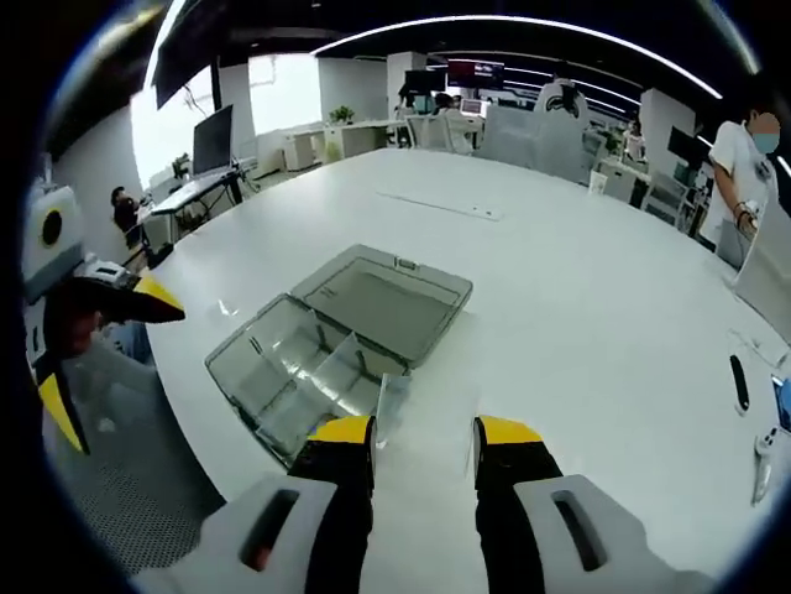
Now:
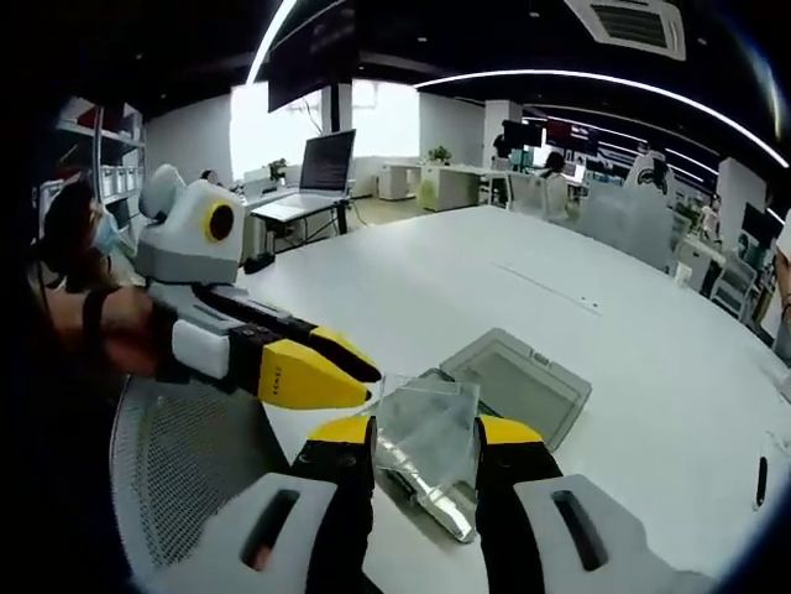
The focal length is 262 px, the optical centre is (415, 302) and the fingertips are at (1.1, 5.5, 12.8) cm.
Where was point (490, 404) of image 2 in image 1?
[342, 320]
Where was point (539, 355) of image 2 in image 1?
[404, 261]
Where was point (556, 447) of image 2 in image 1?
[427, 355]
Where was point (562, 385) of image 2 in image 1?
[437, 288]
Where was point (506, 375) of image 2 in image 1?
[371, 290]
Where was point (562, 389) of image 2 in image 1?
[438, 292]
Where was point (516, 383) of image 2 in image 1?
[383, 296]
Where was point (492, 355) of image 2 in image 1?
[357, 274]
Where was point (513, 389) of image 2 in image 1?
[380, 303]
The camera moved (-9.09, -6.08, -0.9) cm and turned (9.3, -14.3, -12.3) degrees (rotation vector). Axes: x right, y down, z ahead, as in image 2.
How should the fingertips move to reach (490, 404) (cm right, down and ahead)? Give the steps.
Match in image 1: (342, 320)
Lens distortion: too large to triangulate
Estimated depth ≈ 25.6 cm
Right of the camera ≈ 7.9 cm
Down from the camera ≈ 10.8 cm
From the fingertips = (right, down, depth) - fingertips = (7.9, 10.8, 25.6) - (1.1, 5.5, 12.8) = (6.8, 5.3, 12.8) cm
Would the fingertips close on that exact spot? no
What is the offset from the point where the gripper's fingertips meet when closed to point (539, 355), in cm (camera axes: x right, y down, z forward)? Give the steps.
Match in image 1: (404, 261)
Lens distortion: too large to triangulate
Estimated depth ≈ 31.1 cm
Right of the camera ≈ 16.2 cm
Down from the camera ≈ 7.0 cm
From the fingertips = (right, down, depth) - fingertips = (16.2, 7.0, 31.1) - (1.1, 5.5, 12.8) = (15.1, 1.5, 18.3) cm
Would the fingertips close on that exact spot? no
